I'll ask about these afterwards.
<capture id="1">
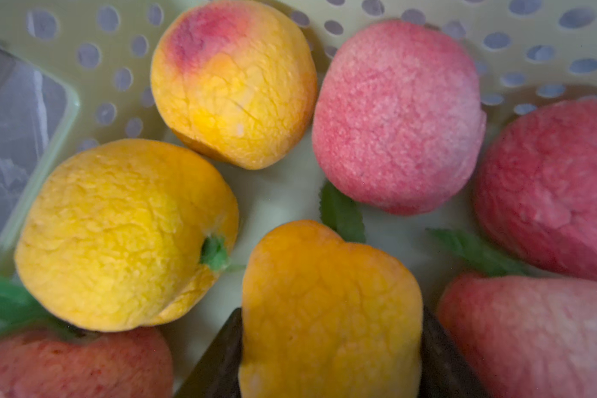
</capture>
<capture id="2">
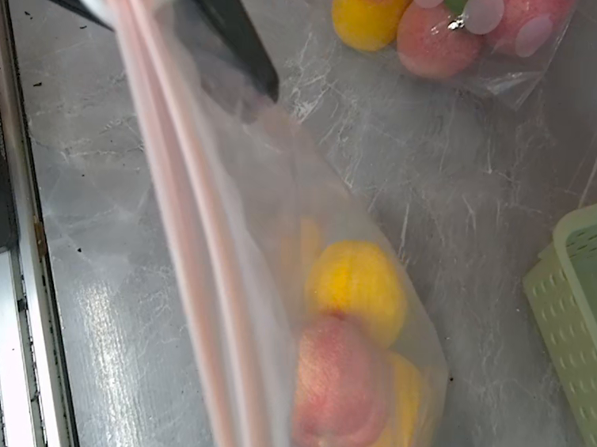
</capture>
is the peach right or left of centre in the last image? Right
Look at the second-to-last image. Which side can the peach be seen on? Right
